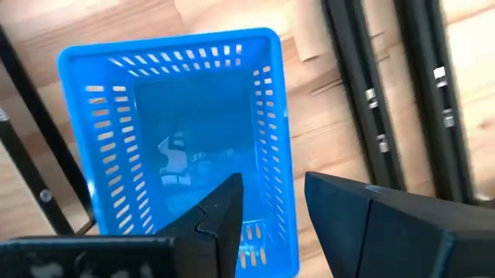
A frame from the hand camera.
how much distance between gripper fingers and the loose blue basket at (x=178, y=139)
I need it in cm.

11.3 cm

